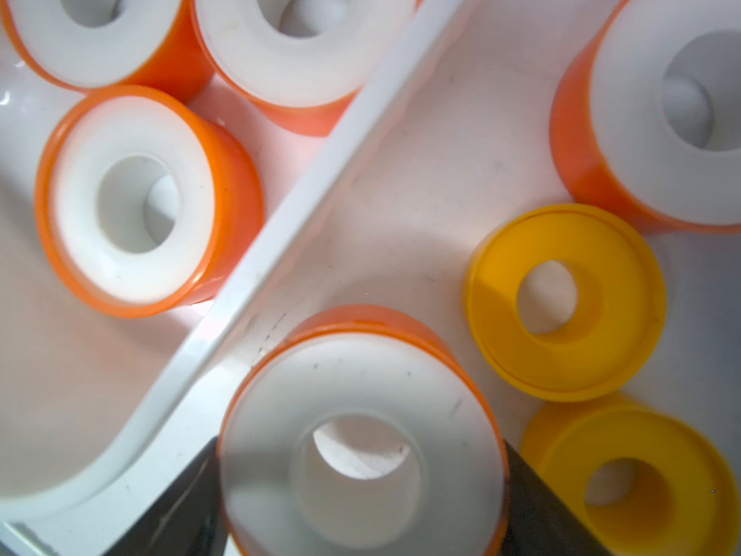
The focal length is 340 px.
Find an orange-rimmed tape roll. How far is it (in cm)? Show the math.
Location: (129, 147)
Opposite edges: (78, 297), (198, 117)
Apparent size = √((198 - 78)² + (297 - 117)²) = 216 px
Actual size ≈ 7.1 cm
Distance from the camera = focal length · actual size / apparent size = 340 · 7.1 / 216 = 11.2 cm
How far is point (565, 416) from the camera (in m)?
0.108
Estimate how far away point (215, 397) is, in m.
0.138
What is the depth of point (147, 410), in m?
0.069
